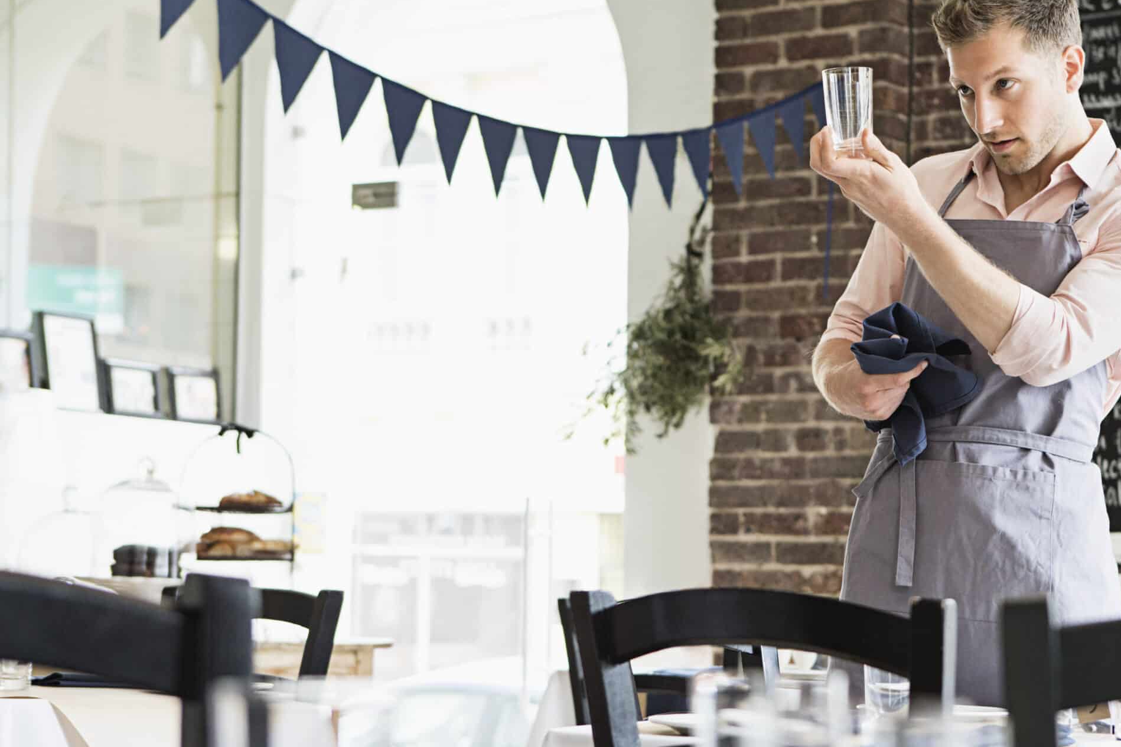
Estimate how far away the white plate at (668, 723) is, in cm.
190.0
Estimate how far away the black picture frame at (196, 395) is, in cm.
519.9
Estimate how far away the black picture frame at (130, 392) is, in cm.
505.5
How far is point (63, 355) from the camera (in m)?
4.89
